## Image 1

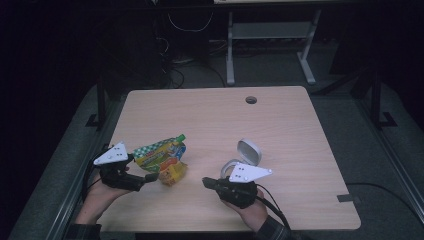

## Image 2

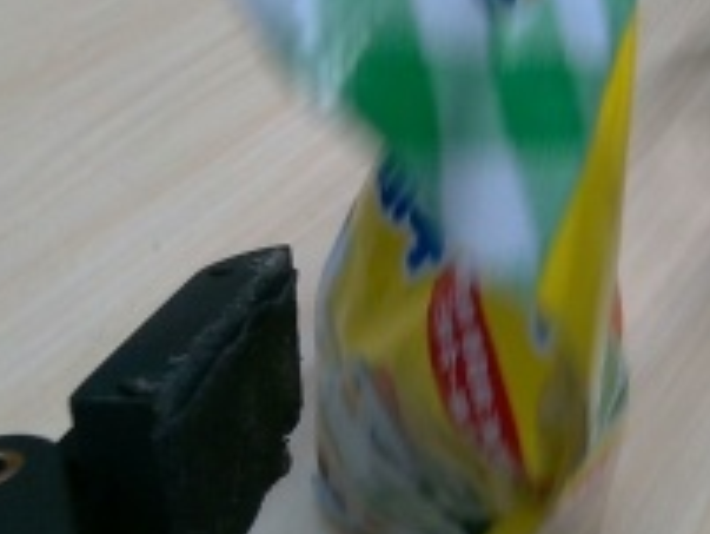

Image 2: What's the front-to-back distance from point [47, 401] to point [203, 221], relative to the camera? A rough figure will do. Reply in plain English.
Depth difference is 4 cm.

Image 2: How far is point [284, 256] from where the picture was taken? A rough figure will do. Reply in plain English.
Point [284, 256] sits about 10 cm away.

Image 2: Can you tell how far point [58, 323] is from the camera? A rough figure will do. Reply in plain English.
It's about 26 cm away.

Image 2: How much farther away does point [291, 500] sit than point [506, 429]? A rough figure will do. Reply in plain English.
Point [291, 500] is farther by 10 cm.

